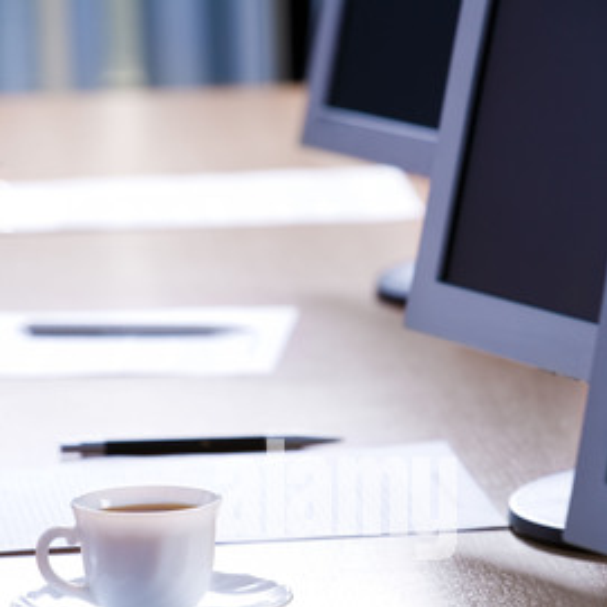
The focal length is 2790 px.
How much is the distance from the cup handle seen at (48, 561) to the cup rim seen at (146, 498)? (in centimeters) A rough figure will do. Don't use digits. Six centimetres.
Measure longest side of the cup rim. (in centimeters) A rough figure will do. Don't use digits. Seven centimetres.
What is the longest measurement of the cup handle? (in centimeters) A rough figure will do. Don't use digits. Four centimetres.
The cup handle — how wide is it in reality? (in centimeters) A rough figure will do. Don't use digits. Two centimetres.
What distance separates the white coffee cup from the camera? (in centimeters) A rough figure will do. Don't use digits. One hundred thirty-six centimetres.
Depth reading at the cup handle? (in centimeters) A rough figure will do. Don't use digits. One hundred forty centimetres.
